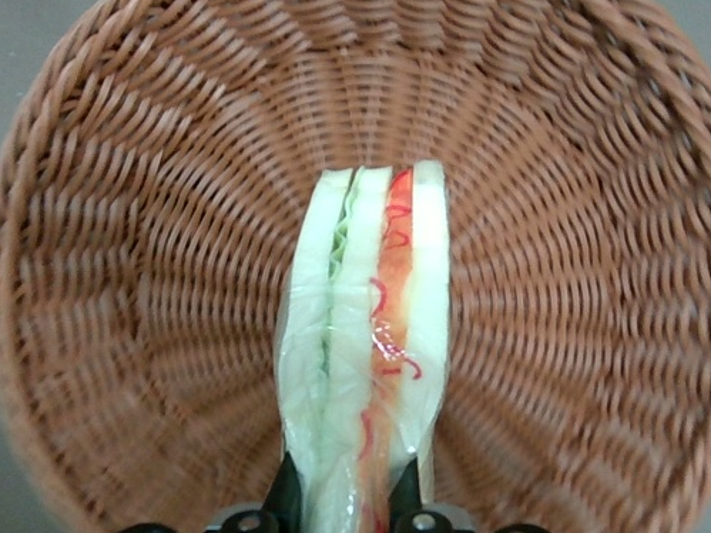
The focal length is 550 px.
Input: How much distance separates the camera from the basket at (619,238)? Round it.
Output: 9 in
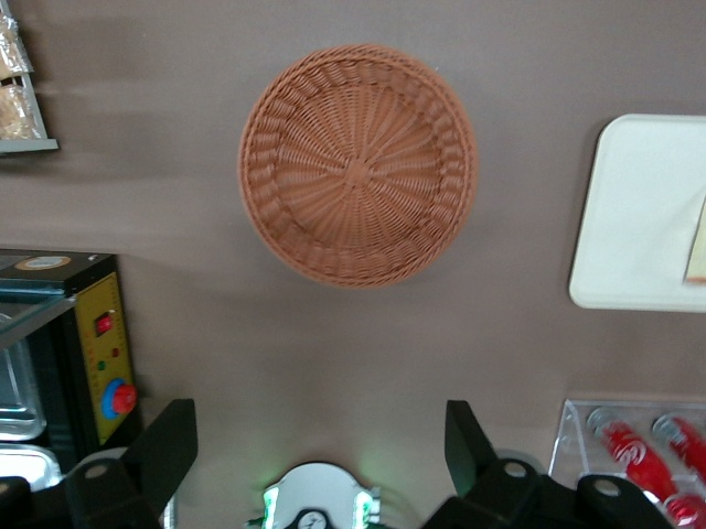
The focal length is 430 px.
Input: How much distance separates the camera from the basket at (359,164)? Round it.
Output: 22 in
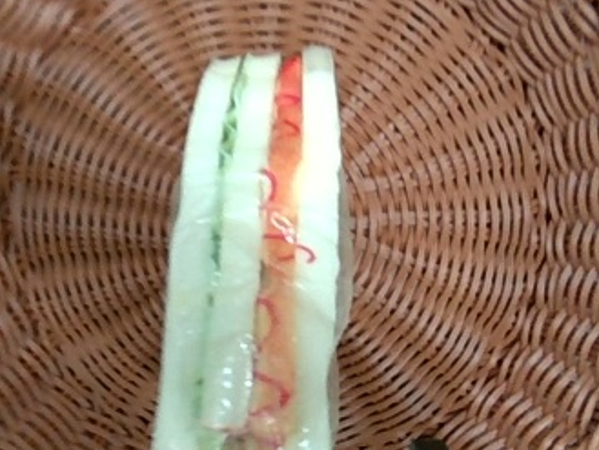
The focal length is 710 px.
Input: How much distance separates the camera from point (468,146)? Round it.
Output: 11 in
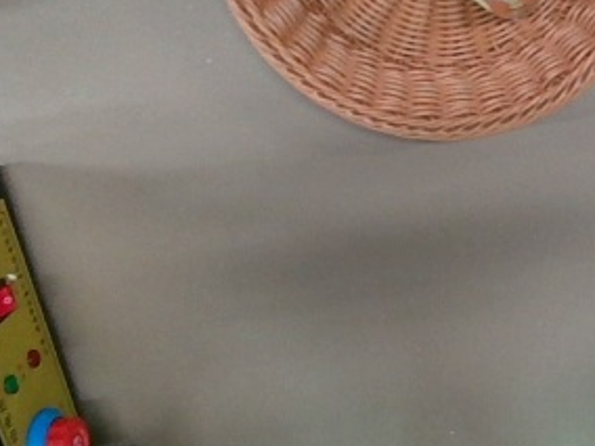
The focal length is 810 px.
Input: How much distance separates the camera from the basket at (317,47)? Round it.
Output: 22 in
